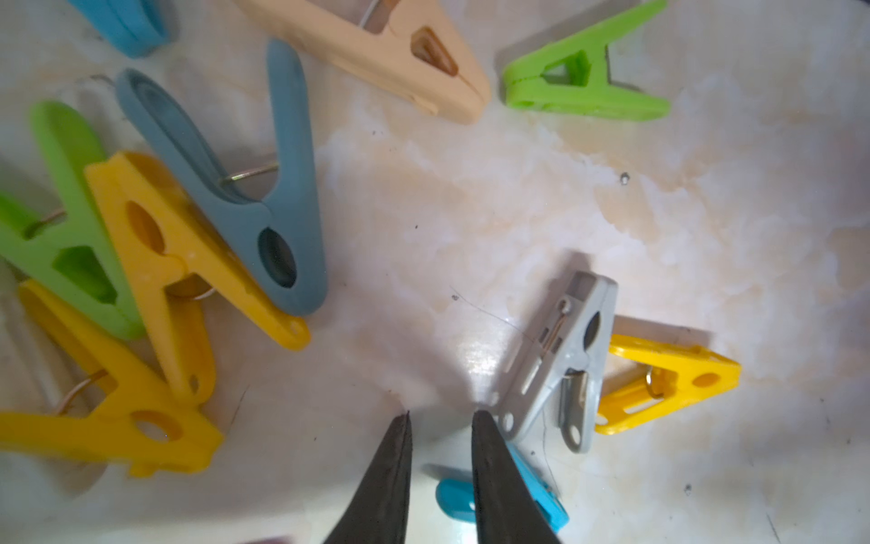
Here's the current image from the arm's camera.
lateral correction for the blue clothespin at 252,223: left
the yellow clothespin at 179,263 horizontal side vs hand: left
